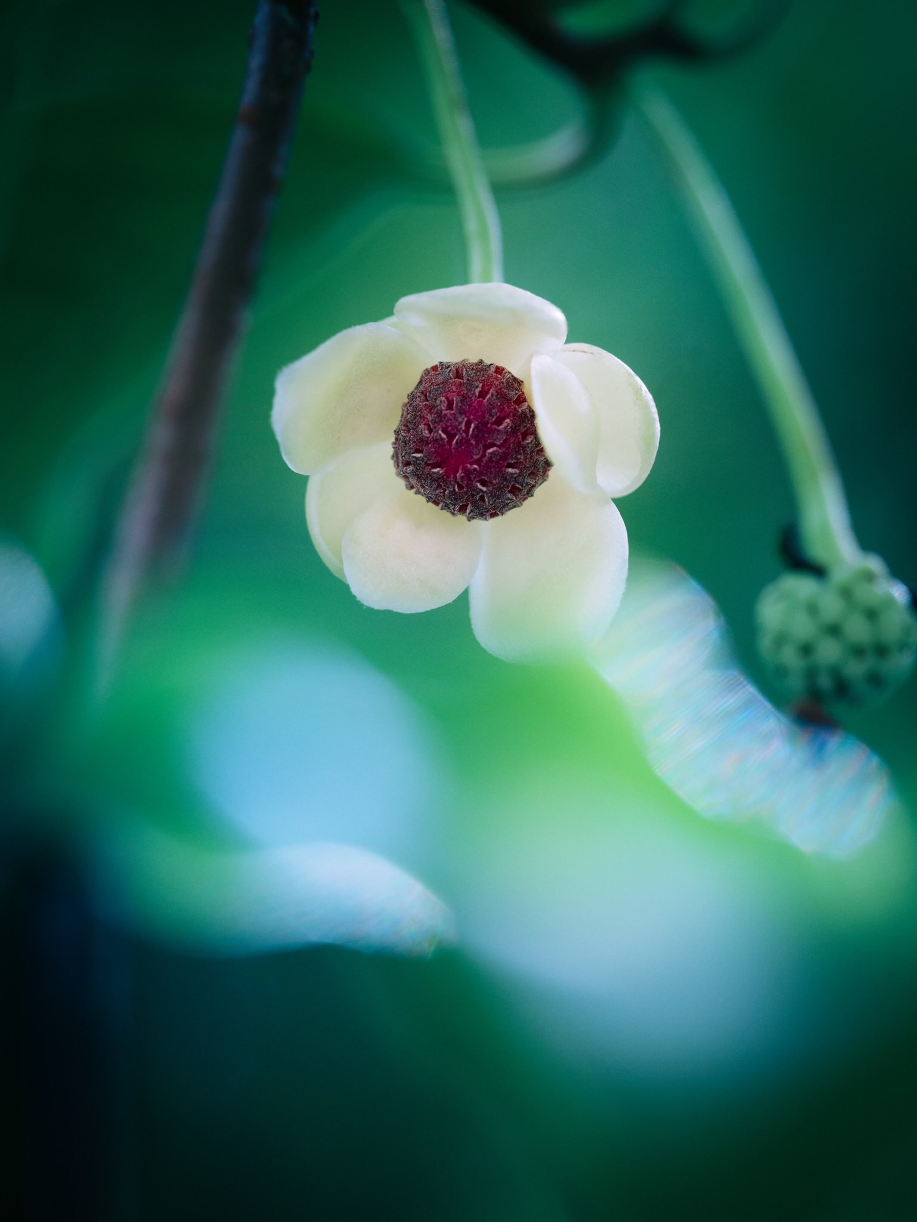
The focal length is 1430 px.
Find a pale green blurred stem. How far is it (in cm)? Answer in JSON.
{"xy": [758, 339], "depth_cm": 7.2}
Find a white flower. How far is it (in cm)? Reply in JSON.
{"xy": [473, 463], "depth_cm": 6.3}
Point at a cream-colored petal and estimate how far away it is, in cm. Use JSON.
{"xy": [550, 574], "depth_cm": 6.4}
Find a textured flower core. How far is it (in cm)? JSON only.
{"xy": [470, 440], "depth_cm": 6.2}
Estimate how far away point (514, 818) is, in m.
0.089
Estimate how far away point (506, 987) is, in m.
0.087
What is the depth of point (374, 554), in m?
0.065
